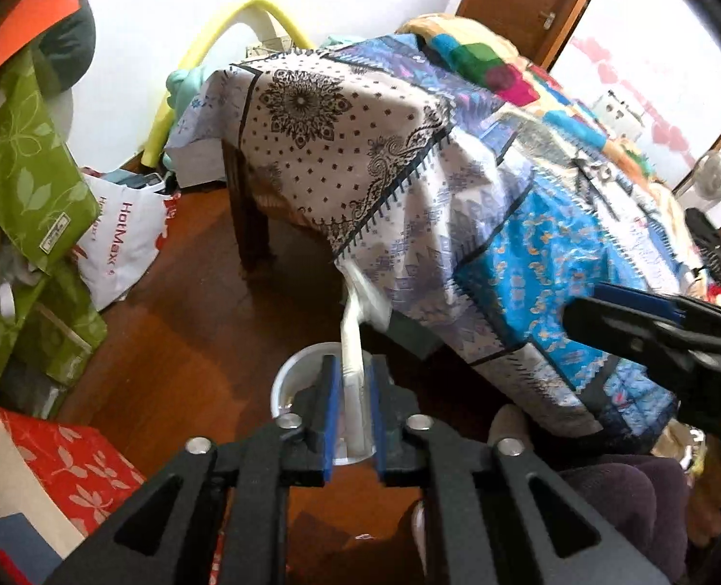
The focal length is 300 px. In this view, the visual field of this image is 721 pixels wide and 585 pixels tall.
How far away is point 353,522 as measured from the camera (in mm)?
461

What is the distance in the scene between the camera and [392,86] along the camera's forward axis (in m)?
0.248

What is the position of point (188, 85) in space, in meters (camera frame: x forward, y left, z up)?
(0.489, 0.411, 0.496)

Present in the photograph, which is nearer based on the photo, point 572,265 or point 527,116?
point 572,265

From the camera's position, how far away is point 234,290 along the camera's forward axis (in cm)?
62.3

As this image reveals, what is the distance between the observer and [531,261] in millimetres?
278

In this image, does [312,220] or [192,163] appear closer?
[312,220]

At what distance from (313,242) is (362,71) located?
48.9cm

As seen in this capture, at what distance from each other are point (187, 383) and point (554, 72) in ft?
8.420

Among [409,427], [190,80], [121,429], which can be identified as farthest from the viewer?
[190,80]

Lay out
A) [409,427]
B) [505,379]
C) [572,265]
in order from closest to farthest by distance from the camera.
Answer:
[409,427] < [572,265] < [505,379]

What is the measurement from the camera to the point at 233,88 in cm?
25.5

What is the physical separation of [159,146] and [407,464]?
0.975 metres

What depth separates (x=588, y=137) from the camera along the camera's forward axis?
467 millimetres

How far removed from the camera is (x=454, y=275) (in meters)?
0.297

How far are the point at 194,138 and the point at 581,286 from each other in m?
0.517

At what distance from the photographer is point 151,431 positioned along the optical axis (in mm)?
441

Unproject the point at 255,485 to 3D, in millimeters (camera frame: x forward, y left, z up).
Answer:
(53, 23, -43)

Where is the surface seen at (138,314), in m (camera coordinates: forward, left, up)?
(0.539, 0.508, -0.051)

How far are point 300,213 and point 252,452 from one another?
1.009 ft

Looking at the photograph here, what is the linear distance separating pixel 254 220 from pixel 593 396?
0.619 metres

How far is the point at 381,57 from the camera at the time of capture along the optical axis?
11.34 inches

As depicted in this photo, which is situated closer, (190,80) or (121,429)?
(121,429)
